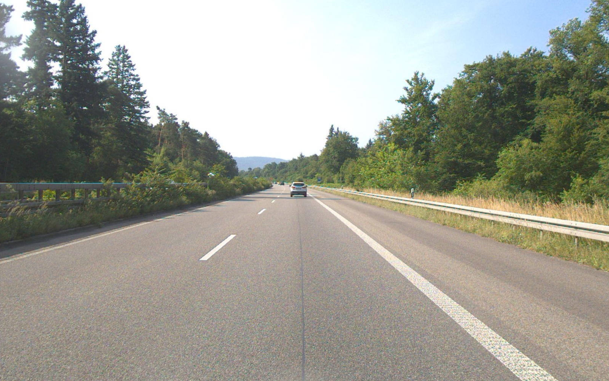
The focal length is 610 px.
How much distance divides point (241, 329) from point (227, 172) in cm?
5520

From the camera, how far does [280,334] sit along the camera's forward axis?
630cm

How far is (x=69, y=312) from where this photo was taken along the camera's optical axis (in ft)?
24.3

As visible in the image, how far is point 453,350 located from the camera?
5814 millimetres

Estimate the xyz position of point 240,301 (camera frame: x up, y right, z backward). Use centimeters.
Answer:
(-141, -84, -821)

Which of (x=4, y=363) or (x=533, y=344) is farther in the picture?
(x=533, y=344)

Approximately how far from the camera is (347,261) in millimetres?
12392

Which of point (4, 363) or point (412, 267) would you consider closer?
point (4, 363)

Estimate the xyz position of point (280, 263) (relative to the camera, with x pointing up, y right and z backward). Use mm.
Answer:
(-1350, -466, -11884)

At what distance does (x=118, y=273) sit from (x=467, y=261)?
22.5 ft

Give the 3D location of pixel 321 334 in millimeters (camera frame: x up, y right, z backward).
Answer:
(-1429, 182, -6415)

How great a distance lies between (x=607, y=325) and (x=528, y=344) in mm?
1470

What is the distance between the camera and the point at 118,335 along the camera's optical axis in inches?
247

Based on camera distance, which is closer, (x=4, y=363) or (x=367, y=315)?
(x=4, y=363)

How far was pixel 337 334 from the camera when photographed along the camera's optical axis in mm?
6336

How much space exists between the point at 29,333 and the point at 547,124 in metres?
48.6

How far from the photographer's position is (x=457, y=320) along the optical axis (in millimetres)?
7056

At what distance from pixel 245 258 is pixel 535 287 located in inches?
231

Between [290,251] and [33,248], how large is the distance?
598 centimetres

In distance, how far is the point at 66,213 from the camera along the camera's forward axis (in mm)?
18780

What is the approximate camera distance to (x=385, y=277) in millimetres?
10213

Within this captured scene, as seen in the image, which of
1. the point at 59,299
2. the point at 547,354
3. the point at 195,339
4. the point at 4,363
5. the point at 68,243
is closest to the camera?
the point at 4,363

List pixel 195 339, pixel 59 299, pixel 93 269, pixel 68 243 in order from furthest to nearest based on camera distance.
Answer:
pixel 68 243 > pixel 93 269 > pixel 59 299 > pixel 195 339
